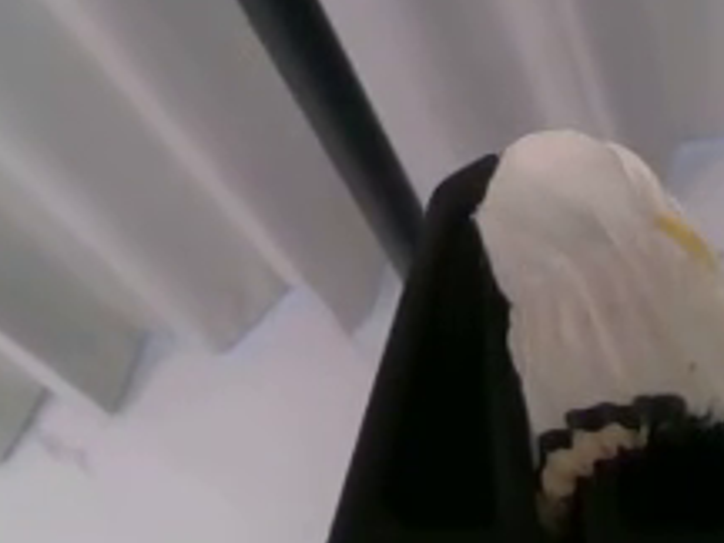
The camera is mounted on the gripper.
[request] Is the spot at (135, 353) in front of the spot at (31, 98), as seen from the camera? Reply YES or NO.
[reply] NO
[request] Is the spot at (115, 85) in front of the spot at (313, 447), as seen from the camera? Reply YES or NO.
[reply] YES
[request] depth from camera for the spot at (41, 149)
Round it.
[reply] The depth of the spot at (41, 149) is 1.2 metres.
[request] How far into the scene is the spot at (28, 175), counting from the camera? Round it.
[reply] Relative to the camera, the spot at (28, 175) sits at a depth of 1.2 metres.
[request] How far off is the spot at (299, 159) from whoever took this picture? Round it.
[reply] From the lens, the spot at (299, 159) is about 1.3 metres away.
